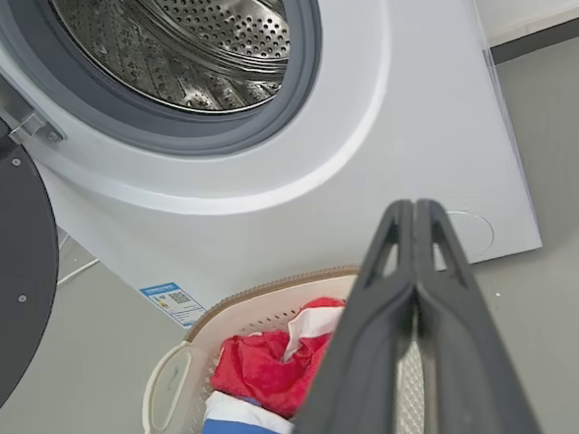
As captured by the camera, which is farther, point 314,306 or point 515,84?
point 515,84

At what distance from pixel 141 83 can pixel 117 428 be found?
550mm

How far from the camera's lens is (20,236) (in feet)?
2.010

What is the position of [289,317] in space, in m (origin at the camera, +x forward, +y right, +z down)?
(0.689, 0.002, 0.136)

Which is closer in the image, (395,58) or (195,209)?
(395,58)

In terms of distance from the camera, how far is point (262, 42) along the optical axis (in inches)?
35.31

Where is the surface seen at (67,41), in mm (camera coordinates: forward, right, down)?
(627, -255, -207)

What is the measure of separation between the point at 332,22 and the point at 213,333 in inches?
16.95

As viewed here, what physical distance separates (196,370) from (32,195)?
0.281 m

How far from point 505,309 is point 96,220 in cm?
56.1

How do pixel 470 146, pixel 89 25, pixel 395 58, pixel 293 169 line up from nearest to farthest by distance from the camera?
pixel 395 58, pixel 470 146, pixel 293 169, pixel 89 25

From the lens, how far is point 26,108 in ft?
2.057

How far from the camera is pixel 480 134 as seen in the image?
1.647ft

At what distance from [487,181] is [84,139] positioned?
48.9 centimetres

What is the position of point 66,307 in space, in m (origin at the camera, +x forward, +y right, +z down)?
(1.253, -0.493, 0.202)

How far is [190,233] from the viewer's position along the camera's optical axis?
0.708 meters

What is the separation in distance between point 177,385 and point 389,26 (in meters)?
0.492

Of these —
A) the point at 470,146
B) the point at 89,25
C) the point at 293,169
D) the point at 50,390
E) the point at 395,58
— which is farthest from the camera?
the point at 50,390

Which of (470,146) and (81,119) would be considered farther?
(81,119)

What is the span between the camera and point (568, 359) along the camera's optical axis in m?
0.525

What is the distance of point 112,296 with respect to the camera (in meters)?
1.179

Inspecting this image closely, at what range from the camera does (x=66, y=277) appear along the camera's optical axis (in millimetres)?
1337

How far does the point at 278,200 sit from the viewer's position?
0.635 metres
